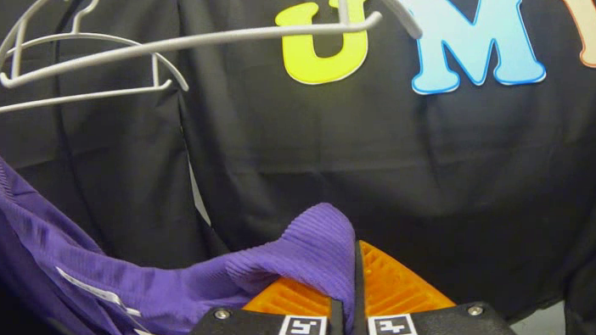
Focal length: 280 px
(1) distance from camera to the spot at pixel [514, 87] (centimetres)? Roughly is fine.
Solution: 44 centimetres.
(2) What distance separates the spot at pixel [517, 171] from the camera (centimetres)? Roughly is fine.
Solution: 48 centimetres.
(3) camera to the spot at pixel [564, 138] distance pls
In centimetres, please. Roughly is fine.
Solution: 40 centimetres.
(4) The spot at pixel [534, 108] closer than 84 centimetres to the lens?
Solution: Yes.
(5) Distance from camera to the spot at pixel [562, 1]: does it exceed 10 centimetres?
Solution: Yes.
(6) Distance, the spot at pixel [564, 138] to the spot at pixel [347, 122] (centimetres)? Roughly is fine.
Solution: 55 centimetres.
